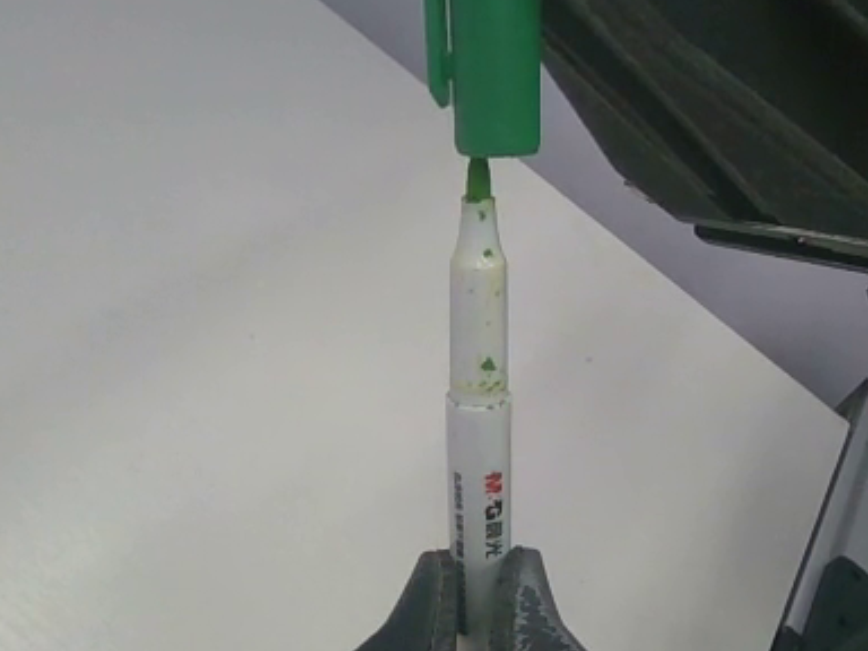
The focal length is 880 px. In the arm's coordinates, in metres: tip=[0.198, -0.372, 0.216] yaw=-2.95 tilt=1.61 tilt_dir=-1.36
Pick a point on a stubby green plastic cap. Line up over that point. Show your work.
Stubby green plastic cap: at (478, 10)
Where the gripper would land: (485, 571)
Offset right in the picture ≈ -0.035 m
Offset up in the picture ≈ 0.023 m
Picture right, in the arm's axes = (cos(yaw), sin(yaw)) = (cos(-2.95), sin(-2.95)) = (-0.982, -0.190)
Picture up, in the arm's axes = (-sin(yaw), cos(yaw)) = (0.190, -0.982)
Move = offset right × picture right + offset up × picture up = -0.035 × (-0.982, -0.190) + 0.023 × (0.190, -0.982) = (0.039, -0.016) m
New position = tip + move = (0.198, -0.372) + (0.039, -0.016) = (0.237, -0.388) m
Distance to move = √(0.039² + (-0.016)²) = 0.042 m
Lined up to begin with (within 0.02 m)? 0.042 ≥ 0.02, so no
